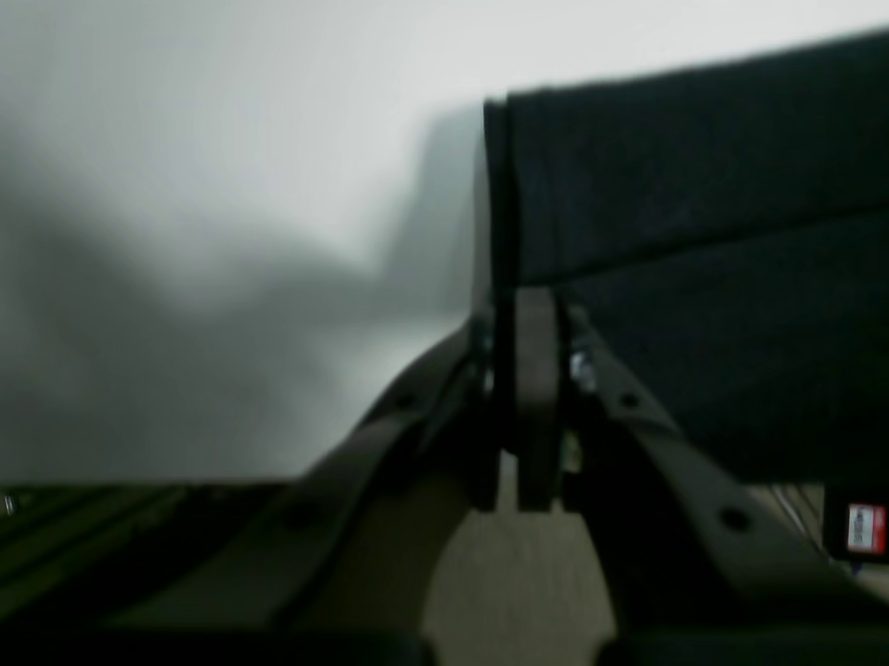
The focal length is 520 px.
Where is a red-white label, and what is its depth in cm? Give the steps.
Pixel: (866, 516)
Edges: (866, 552), (868, 505)
Span in pixels = sqrt((868 - 866)**2 + (552 - 505)**2) = 47 px
Actual span ~ 7.9 cm
Distance = focal length * actual span / span in pixels = 520 * 7.9 / 47 = 87.4 cm
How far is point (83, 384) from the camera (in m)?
0.284
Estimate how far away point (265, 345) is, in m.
0.252
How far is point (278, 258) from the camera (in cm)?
24.2
